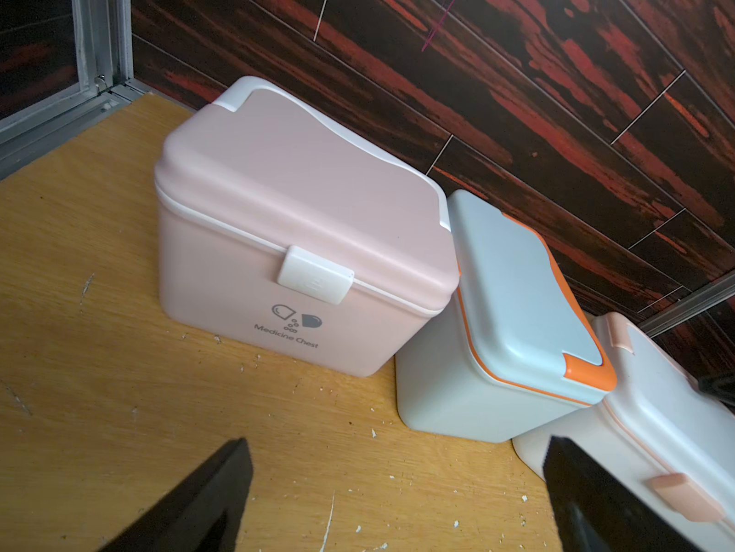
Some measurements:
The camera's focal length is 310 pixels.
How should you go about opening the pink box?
Release the clasp on its front first, then lift the lid gently while keeping the box steady.

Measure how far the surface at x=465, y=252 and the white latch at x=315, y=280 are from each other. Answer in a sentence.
The distance from the surface at x=465, y=252 to the white latch at x=315, y=280 is 14.8 cm.

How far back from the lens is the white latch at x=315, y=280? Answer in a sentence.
Seen from the camera, the white latch at x=315, y=280 lies at a depth of 21.4 cm.

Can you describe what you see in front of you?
Three plastic storage boxes with lids stand in a row, one pink, one pale blue with orange trim and one whitish with pinkish trim. Behind them is a dark surface with reddish streaks, and the dark tips of my gripper show at the bottom of the view.

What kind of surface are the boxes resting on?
They are resting on a worn, yellowish-brown wooden surface with some scratches and pale specks.

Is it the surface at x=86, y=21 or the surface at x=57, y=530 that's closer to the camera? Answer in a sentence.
Comparing how far the surface at x=86, y=21 and the surface at x=57, y=530 are from the camera, the nearer is the surface at x=57, y=530.

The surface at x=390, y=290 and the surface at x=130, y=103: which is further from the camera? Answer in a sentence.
Measured from the camera, the farther of the surface at x=390, y=290 and the surface at x=130, y=103 is the surface at x=130, y=103.

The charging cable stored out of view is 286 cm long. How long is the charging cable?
286 cm

